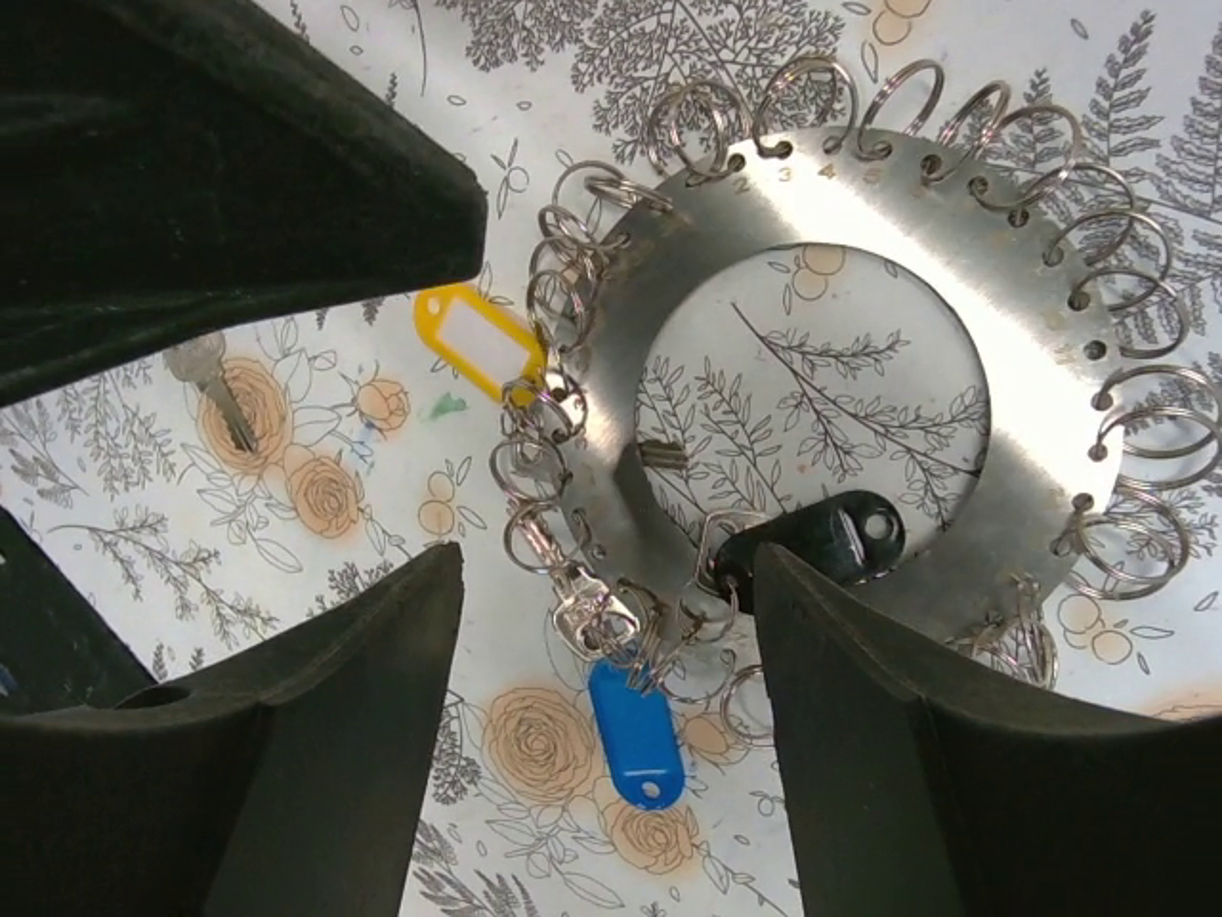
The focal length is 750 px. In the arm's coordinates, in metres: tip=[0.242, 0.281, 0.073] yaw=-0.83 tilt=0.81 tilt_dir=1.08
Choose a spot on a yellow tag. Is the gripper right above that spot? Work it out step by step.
Yellow tag: pixel (472, 333)
Going straight down, the gripper lands at: (681, 512)
Gap right in the image ≈ -0.062 m
Gap up in the image ≈ 0.049 m
Image right, in the arm's axes = (cos(yaw), sin(yaw)) = (cos(-0.83), sin(-0.83)) = (0.675, -0.738)
Image up, in the arm's axes = (-sin(yaw), cos(yaw)) = (0.738, 0.675)
Move = gap right * image right + gap up * image up = -0.062 * (0.675, -0.738) + 0.049 * (0.738, 0.675) = (-0.006, 0.079) m
Target = tip + move = (0.242, 0.281) + (-0.006, 0.079) = (0.236, 0.360) m
Length of the move = sqrt((-0.006)^2 + 0.079^2) = 0.079 m
Lined up (within 0.02 m)? 0.079 >= 0.02, so no
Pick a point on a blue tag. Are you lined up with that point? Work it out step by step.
Blue tag: pixel (634, 721)
Going straight down, the gripper lands at: (681, 512)
Gap right in the image ≈ -0.014 m
Gap up in the image ≈ -0.062 m
Image right, in the arm's axes = (cos(yaw), sin(yaw)) = (cos(-0.83), sin(-0.83)) = (0.675, -0.738)
Image up, in the arm's axes = (-sin(yaw), cos(yaw)) = (0.738, 0.675)
Move = gap right * image right + gap up * image up = -0.014 * (0.675, -0.738) + (-0.062) * (0.738, 0.675) = (-0.055, -0.032) m
Target = tip + move = (0.242, 0.281) + (-0.055, -0.032) = (0.187, 0.249) m
Length of the move = sqrt((-0.055)^2 + (-0.032)^2) = 0.064 m
Lined up (within 0.02 m)? 0.064 >= 0.02, so no
